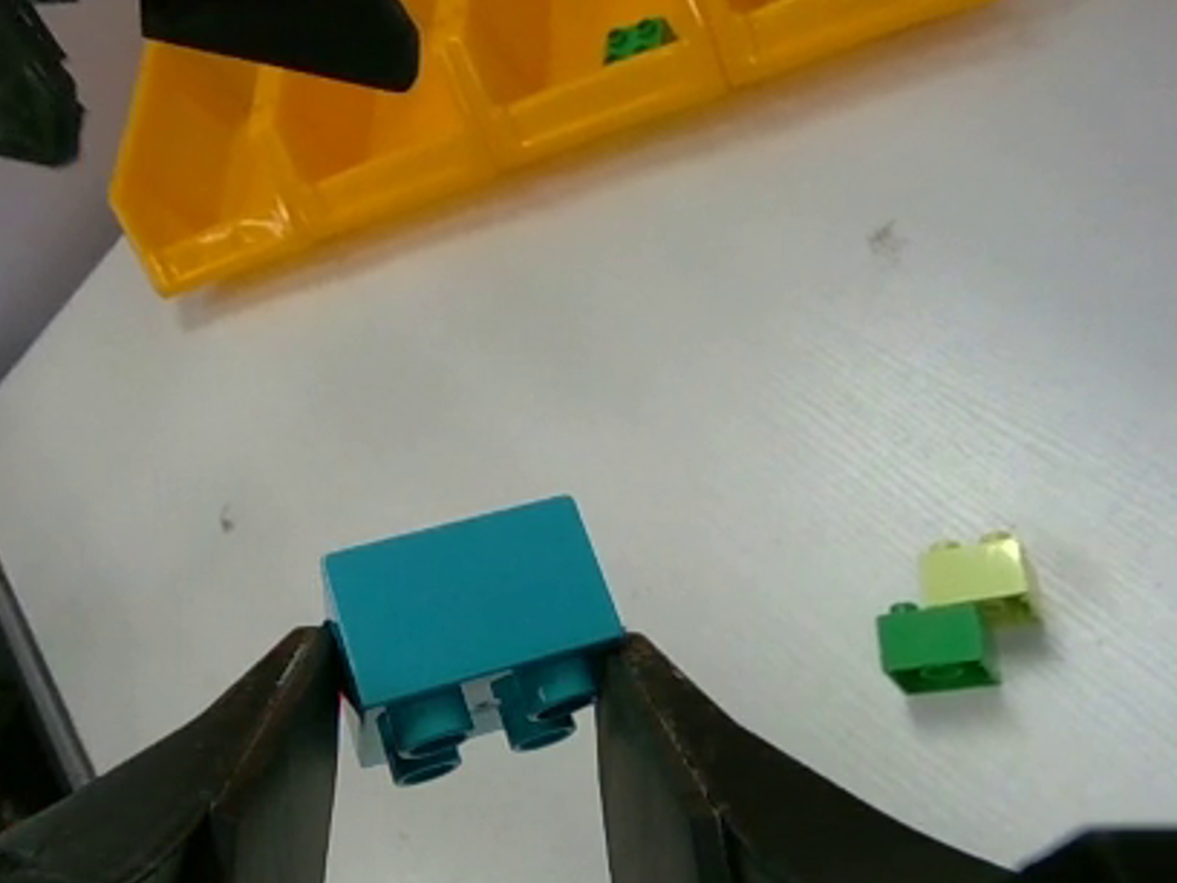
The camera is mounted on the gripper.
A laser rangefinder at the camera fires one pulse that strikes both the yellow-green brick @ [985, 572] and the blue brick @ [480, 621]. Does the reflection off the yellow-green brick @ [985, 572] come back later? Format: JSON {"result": "yes"}
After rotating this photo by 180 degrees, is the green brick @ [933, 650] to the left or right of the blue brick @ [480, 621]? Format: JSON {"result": "left"}
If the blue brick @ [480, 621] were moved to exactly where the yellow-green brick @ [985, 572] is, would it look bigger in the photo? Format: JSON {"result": "no"}
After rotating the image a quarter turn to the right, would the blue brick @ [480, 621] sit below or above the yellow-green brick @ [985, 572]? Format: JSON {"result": "above"}
